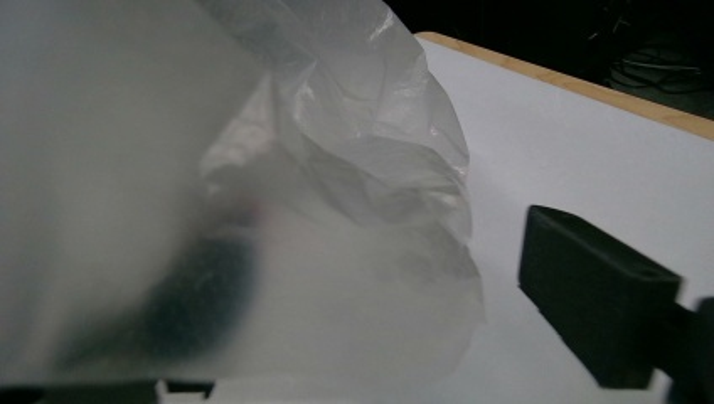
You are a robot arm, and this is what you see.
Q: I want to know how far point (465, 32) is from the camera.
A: 52.0 inches from the camera.
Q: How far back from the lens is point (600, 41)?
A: It's about 52.9 inches away.
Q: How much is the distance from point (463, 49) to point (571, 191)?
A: approx 10.1 inches
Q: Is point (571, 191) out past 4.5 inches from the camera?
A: Yes
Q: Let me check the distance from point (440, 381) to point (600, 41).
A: About 63.3 inches apart.
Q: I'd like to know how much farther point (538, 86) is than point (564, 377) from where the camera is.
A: Close to 6.6 inches.
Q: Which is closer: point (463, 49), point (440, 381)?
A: It looks like point (440, 381) is nearer.
